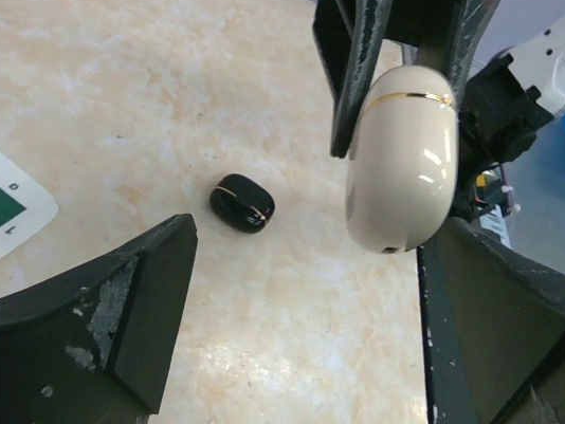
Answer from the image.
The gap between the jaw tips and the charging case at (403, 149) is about 6 cm.
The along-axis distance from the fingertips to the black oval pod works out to 14 cm.
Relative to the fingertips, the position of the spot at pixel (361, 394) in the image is lower.
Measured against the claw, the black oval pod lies left.
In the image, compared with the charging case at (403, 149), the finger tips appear lower.
